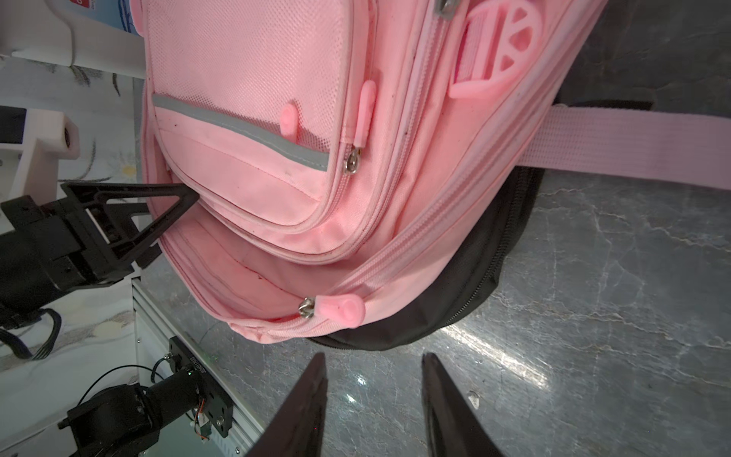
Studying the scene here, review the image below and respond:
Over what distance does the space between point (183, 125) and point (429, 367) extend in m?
0.25

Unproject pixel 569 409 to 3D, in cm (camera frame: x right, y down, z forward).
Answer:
(12.9, 11.2, 16.6)

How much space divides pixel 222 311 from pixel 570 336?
0.24m

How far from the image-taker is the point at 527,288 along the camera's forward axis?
0.17 m

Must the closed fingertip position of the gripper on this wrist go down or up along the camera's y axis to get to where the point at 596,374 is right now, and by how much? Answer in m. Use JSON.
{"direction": "down", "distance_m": 0.035}

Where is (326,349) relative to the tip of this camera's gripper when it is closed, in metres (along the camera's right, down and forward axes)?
(-0.048, 0.080, 0.189)

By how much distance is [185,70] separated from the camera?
19.9 cm

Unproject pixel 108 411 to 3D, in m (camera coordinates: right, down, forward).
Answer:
(-0.358, 0.240, 0.352)

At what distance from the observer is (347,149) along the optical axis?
0.13 m

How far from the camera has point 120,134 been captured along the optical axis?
0.53 meters

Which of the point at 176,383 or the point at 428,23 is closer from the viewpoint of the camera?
the point at 428,23

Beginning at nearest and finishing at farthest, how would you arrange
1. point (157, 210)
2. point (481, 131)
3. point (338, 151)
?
point (481, 131) → point (338, 151) → point (157, 210)

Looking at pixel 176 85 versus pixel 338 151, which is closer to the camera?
pixel 338 151

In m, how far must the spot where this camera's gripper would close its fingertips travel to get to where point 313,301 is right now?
0.06

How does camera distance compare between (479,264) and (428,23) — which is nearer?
(428,23)

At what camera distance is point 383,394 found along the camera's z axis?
0.25 m

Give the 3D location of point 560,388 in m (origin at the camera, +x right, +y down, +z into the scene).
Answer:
(0.124, 0.101, 0.167)

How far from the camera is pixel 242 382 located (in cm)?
39.6

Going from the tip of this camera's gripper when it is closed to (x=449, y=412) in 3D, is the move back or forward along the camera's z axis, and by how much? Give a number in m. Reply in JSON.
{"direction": "back", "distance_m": 0.027}

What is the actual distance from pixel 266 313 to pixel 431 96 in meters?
0.17

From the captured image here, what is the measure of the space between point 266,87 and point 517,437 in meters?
0.28

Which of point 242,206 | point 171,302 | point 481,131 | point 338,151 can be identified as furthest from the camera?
point 171,302

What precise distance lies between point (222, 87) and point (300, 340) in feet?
0.83

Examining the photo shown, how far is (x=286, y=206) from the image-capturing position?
17.5 centimetres

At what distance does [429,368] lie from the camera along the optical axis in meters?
0.09

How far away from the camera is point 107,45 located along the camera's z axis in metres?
0.33

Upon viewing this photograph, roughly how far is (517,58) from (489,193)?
1.91 inches
